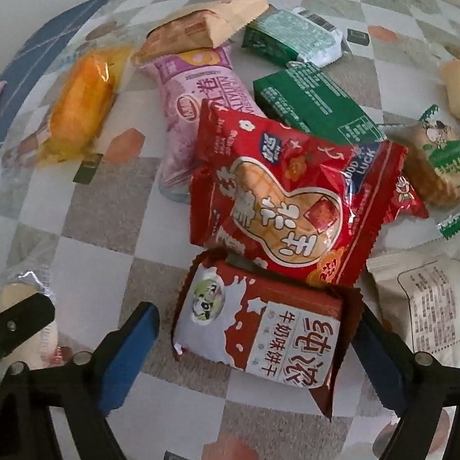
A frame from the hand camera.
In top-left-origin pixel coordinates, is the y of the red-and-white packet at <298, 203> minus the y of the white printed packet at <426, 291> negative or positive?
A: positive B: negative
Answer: B
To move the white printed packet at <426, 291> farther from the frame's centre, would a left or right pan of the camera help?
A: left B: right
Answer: A
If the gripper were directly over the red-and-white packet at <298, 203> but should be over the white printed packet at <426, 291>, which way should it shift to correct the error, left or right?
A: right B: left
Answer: A
